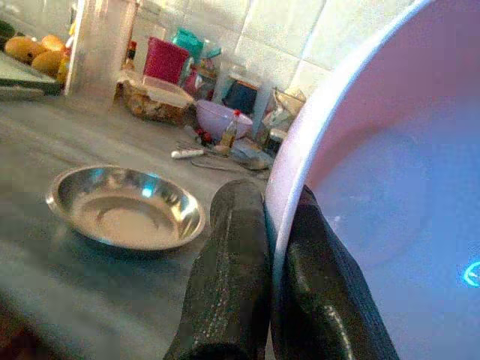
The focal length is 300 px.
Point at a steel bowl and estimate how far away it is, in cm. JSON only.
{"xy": [124, 206], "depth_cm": 32.6}
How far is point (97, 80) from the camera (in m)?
0.563
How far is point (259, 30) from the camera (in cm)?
81.8
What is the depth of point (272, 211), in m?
0.071
